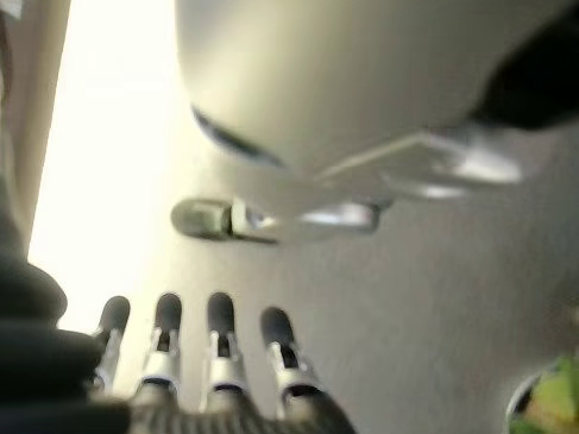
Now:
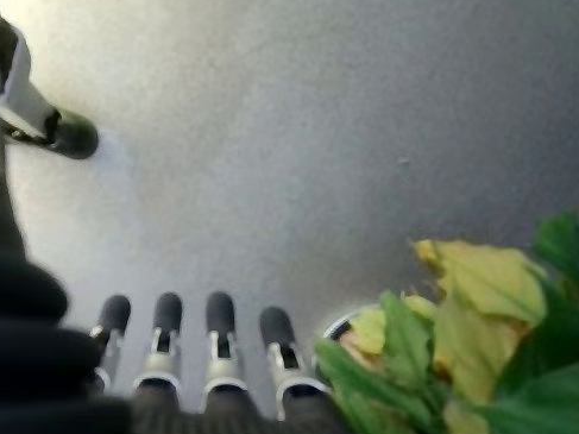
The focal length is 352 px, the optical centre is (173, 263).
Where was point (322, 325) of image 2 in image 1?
[503, 397]
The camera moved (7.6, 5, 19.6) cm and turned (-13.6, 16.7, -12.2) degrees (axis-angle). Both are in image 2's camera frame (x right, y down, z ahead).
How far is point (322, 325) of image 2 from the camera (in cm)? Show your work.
In image 1: (503, 397)
Lens distortion: small
Without the rotation = (503, 397) rotated by (13.6, -16.7, 12.2) degrees = (317, 334)
Shift in y = 334 - 325 = 9 px, too small to triangulate
Depth ≈ 62.2 cm
